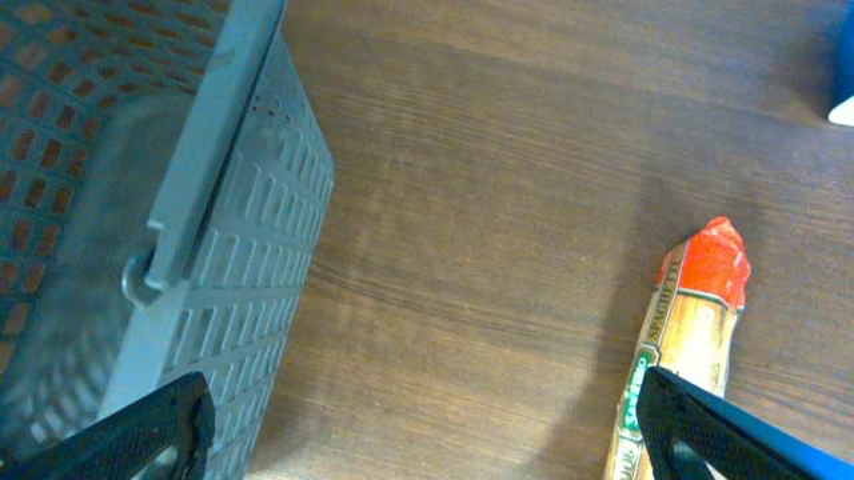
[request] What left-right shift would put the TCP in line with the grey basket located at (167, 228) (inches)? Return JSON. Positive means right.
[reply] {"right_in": -3.4}
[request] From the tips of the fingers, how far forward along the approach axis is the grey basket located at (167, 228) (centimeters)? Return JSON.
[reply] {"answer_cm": 5.8}
